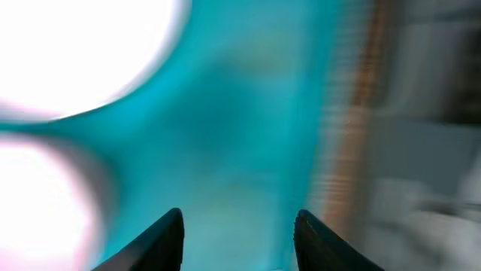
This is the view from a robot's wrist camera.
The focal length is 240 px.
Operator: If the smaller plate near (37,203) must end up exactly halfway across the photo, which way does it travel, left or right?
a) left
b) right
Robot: b)
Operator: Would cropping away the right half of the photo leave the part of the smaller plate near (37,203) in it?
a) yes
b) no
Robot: a)
